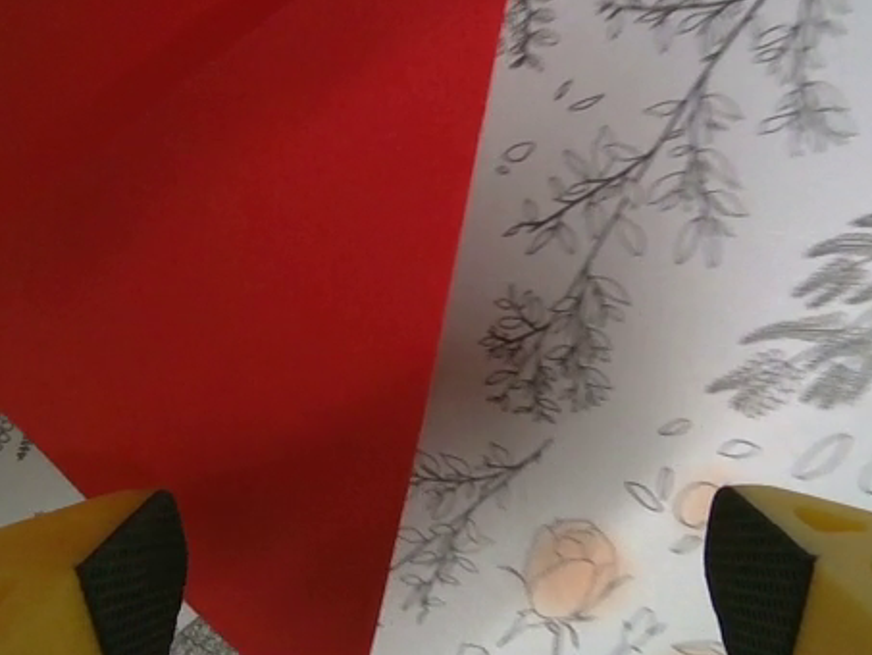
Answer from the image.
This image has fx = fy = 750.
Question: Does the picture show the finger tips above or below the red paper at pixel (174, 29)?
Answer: below

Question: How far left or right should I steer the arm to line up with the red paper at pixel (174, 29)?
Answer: 4.4 cm left

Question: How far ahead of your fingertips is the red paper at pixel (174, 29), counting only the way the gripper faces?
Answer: 5.6 cm

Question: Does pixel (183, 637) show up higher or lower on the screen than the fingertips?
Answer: lower

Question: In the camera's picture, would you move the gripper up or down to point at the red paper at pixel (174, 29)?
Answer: up

